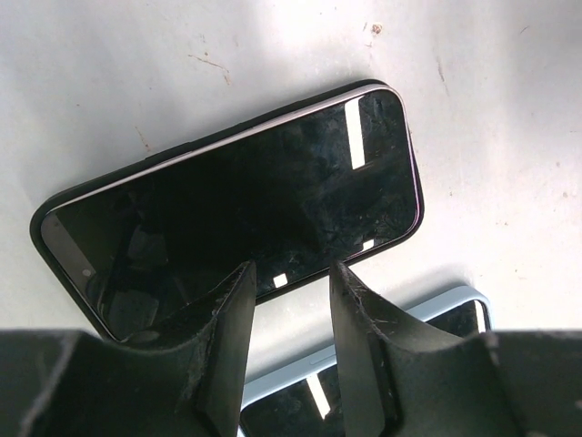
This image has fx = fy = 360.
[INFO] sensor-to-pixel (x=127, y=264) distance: 141 mm.
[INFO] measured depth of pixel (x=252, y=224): 149 mm.
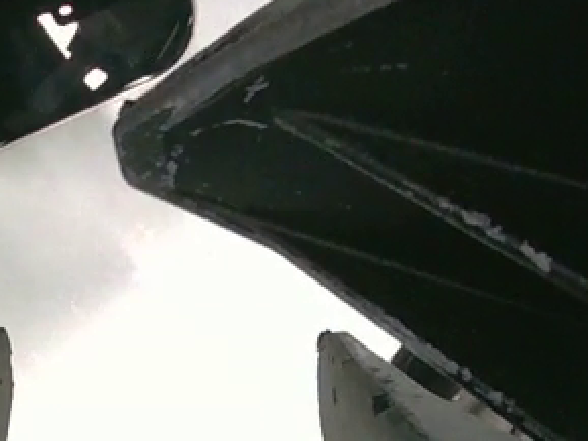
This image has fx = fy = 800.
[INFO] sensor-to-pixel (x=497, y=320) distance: 95 mm.
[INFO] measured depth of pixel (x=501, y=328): 95 mm.
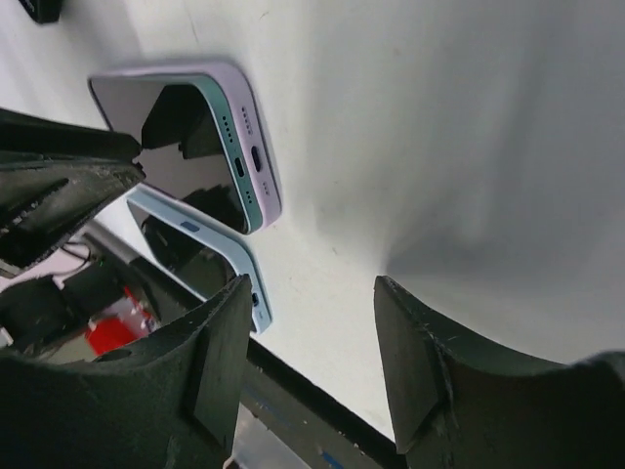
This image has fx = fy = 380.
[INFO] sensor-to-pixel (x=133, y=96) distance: 193 mm.
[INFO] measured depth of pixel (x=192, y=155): 181 mm.
